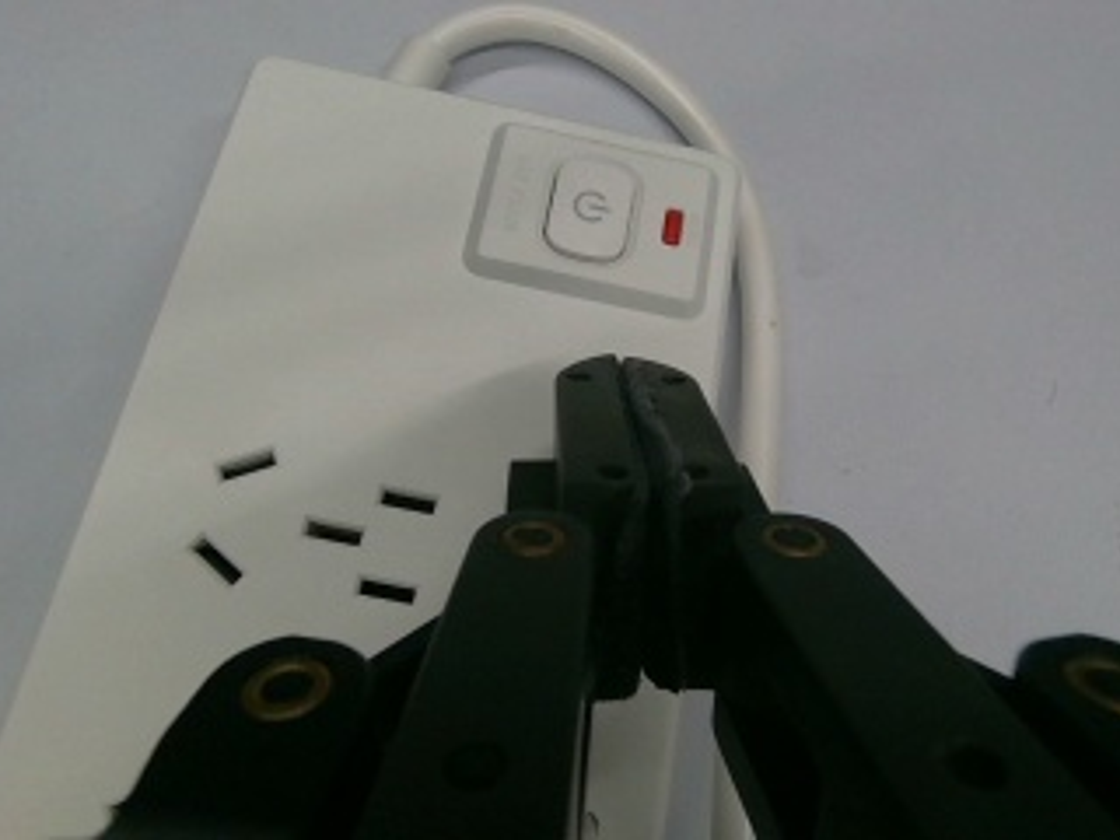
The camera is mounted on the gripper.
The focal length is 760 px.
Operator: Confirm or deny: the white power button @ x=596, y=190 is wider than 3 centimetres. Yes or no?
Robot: No.
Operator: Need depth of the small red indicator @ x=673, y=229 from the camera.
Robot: Approx. 12.3 centimetres.
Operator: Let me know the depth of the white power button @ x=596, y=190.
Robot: Approx. 12.3 centimetres.
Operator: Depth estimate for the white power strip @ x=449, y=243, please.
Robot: Approx. 12.0 centimetres.
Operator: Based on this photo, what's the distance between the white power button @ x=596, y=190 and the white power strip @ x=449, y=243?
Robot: Approx. 2.5 centimetres.
